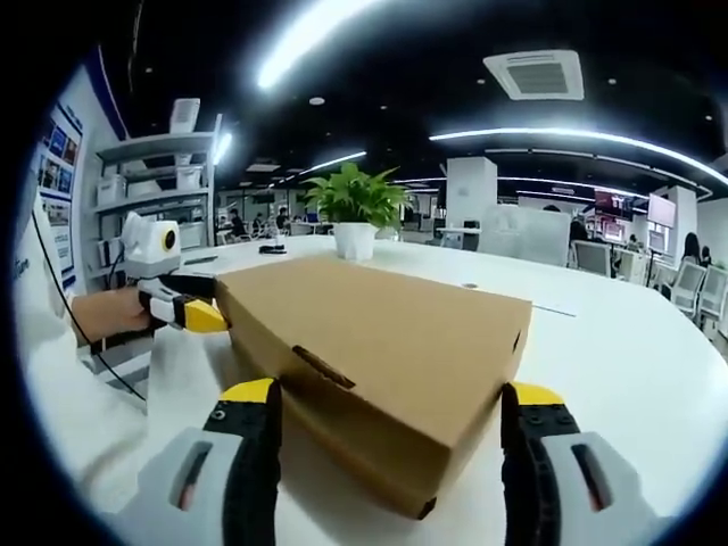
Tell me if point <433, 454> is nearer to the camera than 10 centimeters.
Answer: Yes.
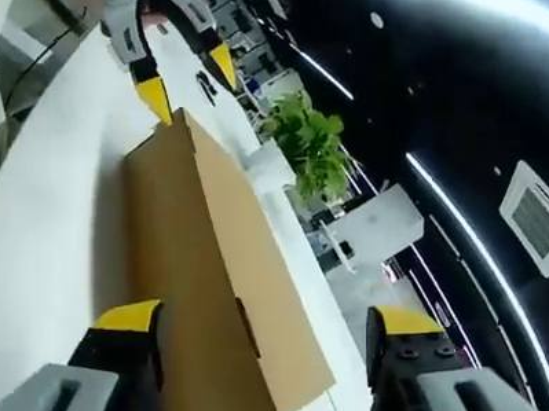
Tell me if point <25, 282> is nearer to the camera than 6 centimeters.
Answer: No.
